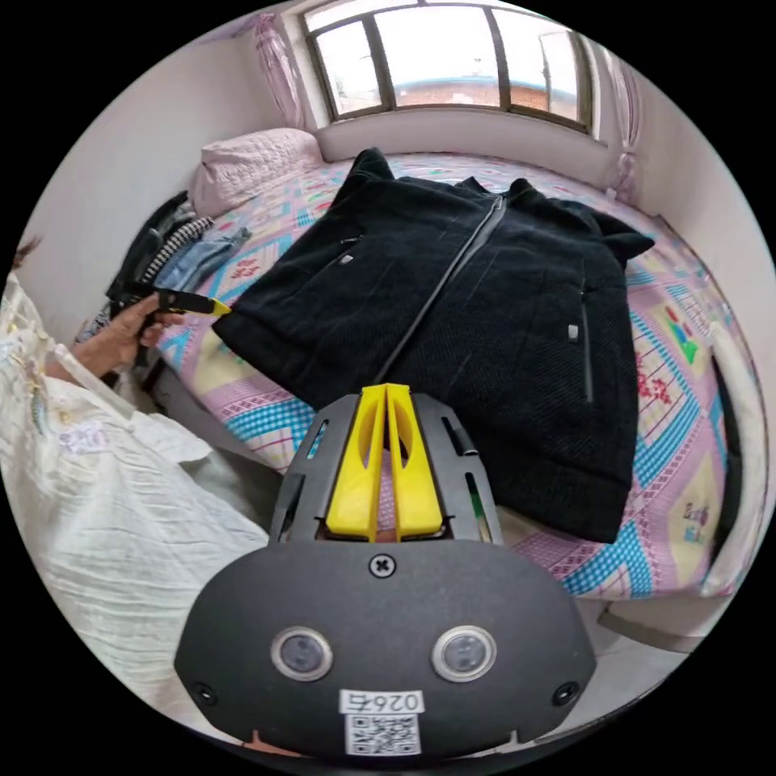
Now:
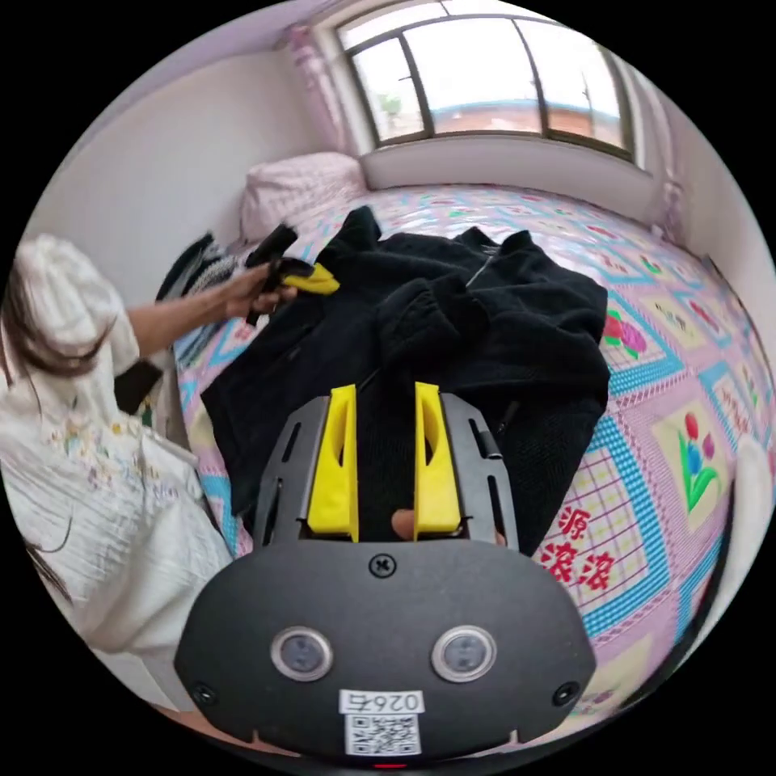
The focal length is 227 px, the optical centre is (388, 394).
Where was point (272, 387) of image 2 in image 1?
[330, 288]
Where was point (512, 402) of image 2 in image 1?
[569, 277]
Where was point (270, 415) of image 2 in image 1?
[340, 310]
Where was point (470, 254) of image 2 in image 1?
[476, 195]
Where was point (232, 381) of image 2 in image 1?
[262, 298]
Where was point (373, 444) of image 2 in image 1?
[485, 309]
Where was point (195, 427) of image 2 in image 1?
[201, 374]
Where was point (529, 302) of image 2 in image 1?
[543, 225]
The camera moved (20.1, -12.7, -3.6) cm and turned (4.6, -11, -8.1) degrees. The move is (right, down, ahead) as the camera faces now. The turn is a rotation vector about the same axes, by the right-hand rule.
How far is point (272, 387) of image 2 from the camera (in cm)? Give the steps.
In image 1: (330, 288)
Lens distortion: too large to triangulate
Depth: about 37.1 cm
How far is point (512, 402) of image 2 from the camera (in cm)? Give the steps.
In image 1: (569, 277)
Lens distortion: too large to triangulate
Depth: about 24.7 cm
